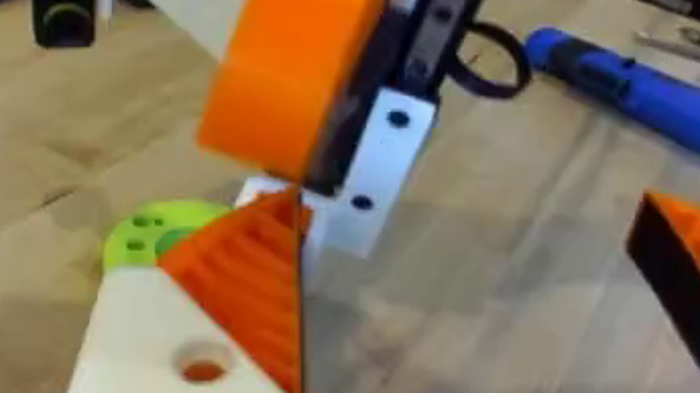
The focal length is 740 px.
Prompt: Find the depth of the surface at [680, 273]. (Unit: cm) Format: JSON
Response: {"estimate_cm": 14.9}

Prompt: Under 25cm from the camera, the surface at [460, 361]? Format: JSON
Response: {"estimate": false}

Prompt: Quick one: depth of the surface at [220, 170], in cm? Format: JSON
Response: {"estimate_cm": 47.0}

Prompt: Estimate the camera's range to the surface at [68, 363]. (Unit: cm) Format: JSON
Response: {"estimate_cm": 33.0}

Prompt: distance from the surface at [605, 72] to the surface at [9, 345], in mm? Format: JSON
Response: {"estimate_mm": 514}

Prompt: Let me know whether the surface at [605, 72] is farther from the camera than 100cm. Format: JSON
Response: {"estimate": false}

